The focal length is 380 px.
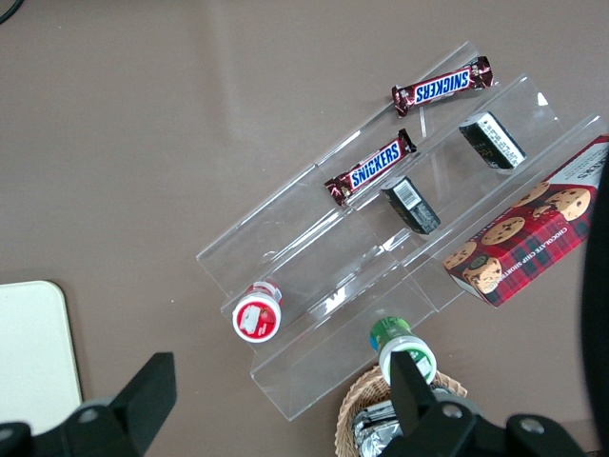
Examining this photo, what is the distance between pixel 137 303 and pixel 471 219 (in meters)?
0.53

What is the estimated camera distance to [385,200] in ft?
1.94

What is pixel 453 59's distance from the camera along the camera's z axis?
1.871ft

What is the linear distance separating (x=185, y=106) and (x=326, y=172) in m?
0.24

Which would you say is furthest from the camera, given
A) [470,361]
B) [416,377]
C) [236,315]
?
[470,361]

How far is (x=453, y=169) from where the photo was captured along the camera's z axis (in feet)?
1.93

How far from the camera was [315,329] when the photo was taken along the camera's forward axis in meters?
0.51

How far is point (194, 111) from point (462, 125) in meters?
0.38

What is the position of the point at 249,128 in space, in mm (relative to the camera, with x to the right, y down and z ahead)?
(-93, -150, 578)

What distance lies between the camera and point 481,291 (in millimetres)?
371

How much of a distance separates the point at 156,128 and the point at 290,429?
525mm

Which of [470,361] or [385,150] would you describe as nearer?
[385,150]

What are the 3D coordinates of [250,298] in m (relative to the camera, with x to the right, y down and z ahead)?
(-0.067, 0.082, 0.423)

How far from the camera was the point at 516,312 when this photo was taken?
1.992 ft

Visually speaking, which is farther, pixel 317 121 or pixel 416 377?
pixel 317 121

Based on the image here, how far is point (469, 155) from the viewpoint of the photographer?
582 millimetres

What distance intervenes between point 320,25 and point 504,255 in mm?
419

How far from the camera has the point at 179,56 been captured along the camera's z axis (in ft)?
1.85

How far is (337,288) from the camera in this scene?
1.936ft

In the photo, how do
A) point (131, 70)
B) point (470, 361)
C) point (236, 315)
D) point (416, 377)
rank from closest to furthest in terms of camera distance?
point (416, 377), point (236, 315), point (131, 70), point (470, 361)

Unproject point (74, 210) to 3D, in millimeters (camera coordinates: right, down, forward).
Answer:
(-361, -23, 582)

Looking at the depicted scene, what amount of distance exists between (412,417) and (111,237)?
58.4cm
